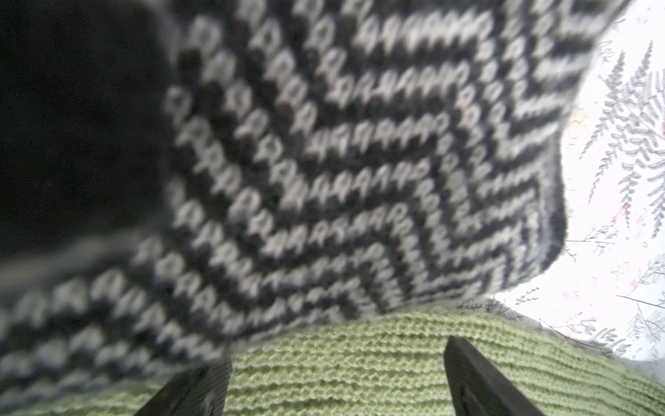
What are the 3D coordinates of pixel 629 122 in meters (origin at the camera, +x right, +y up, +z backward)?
(0.155, 0.042, -0.141)

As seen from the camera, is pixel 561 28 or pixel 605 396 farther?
pixel 605 396

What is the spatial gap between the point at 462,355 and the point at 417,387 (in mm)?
65

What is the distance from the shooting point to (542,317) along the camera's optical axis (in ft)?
0.54

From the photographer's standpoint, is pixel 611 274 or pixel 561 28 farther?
pixel 611 274

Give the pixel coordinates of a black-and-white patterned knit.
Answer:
[339, 140]

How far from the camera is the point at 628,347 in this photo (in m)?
0.20

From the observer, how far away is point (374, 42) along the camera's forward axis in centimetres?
4.4

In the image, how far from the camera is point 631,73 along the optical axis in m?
0.13

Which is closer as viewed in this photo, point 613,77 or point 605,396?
point 613,77

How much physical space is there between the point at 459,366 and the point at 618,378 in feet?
0.70

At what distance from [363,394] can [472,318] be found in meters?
0.07

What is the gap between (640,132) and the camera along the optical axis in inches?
5.72

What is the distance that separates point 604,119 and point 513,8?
0.430 ft

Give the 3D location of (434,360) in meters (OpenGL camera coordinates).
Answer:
(0.051, -0.071, -0.141)

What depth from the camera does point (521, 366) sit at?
0.16 m

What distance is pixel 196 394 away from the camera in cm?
7.7

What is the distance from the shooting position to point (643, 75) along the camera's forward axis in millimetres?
135
